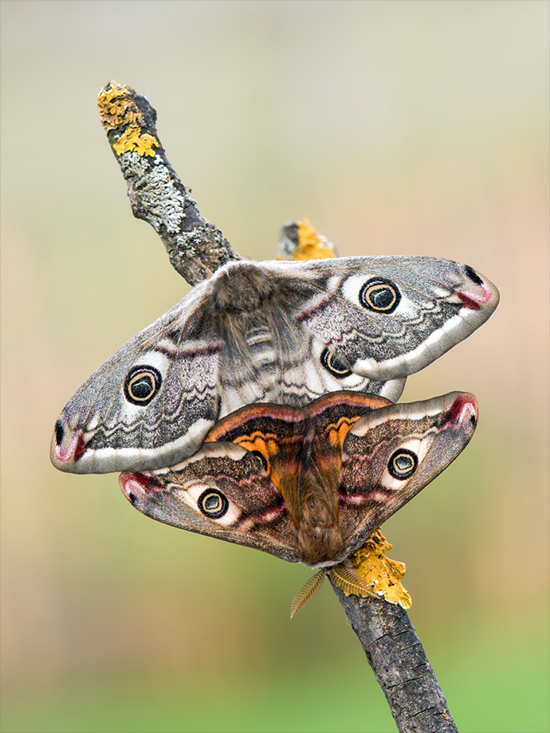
[INFO] object length the moth at (x=267, y=352) (centimeters): 7
[INFO] the brown moth at (x=308, y=472) tip-to-tip length (centimeters): 5
[INFO] range the brown moth at (x=308, y=472) to the moth at (x=267, y=352) (centimeters): 2
